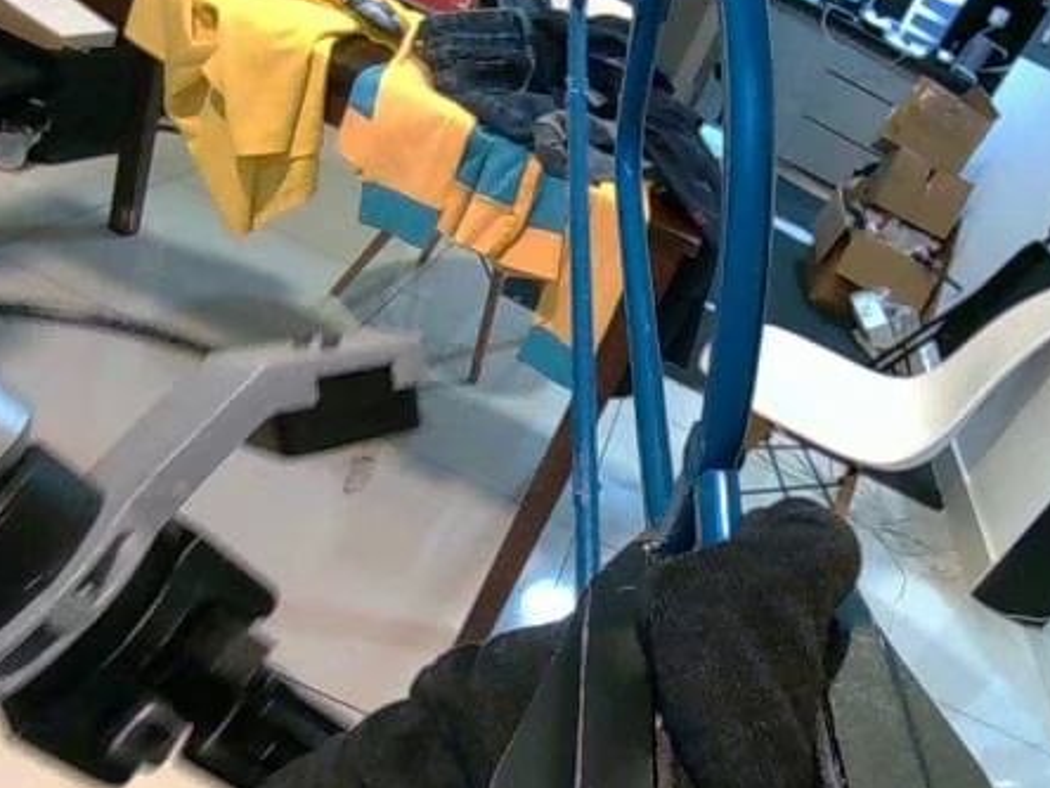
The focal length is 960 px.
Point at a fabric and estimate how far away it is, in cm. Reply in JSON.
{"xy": [240, 29], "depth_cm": 93.1}
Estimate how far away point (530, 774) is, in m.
0.072
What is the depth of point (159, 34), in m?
0.954
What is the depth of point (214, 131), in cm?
99.9
